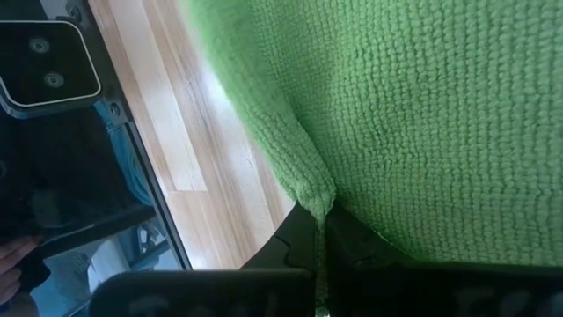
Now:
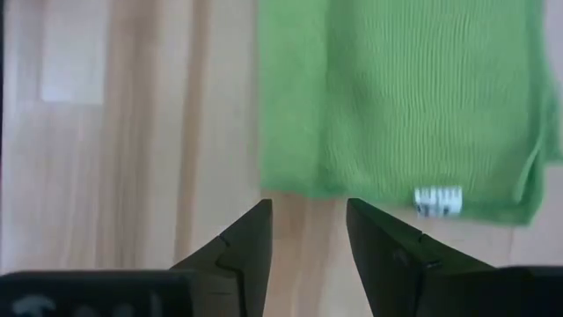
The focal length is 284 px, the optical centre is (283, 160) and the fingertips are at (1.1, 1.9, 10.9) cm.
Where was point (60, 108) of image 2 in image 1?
[188, 194]
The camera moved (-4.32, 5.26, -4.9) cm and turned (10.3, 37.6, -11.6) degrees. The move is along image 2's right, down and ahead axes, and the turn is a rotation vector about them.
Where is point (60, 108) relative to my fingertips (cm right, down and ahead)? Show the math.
Match in image 1: (188, 194)
Lens distortion: small
Corrected for the turn = (188, 194) rotated by (-10.3, -37.6, 11.6) degrees = (-175, 229)
Parallax in x = -175 − 60 = -235 px
Pixels from centre = -175 − 283 = -458 px
Depth = (focal length × move right − pixels from centre × move ahead) ÷ parallax = (284 × (-4.32) − (-458) × (-4.9)) ÷ (-235) = (-1226.88 − 2244.2) ÷ (-235) = -3471.08 ÷ (-235) = 14.8 cm
Right of the camera ≈ -11.8 cm
Down from the camera ≈ -2.7 cm
From the fingertips = (right, down, depth) − fingertips = (-11.8, -2.7, 14.8) − (1.1, 1.9, 10.9) = (-12.9, -4.6, 3.9) cm
Between the fingers? no
